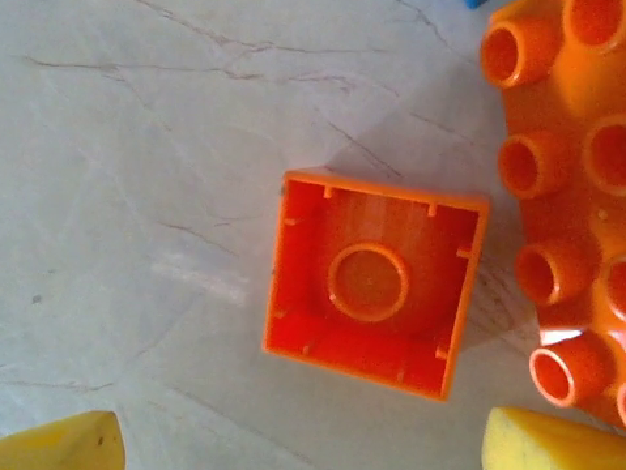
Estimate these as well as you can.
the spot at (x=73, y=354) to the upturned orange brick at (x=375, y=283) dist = 8.7 cm
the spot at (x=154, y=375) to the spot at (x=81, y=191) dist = 4.7 cm
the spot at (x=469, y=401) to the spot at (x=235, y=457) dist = 5.5 cm
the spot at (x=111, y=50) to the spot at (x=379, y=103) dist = 6.0 cm
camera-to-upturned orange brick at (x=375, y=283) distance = 8.3 cm
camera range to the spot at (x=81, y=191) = 11.8 cm
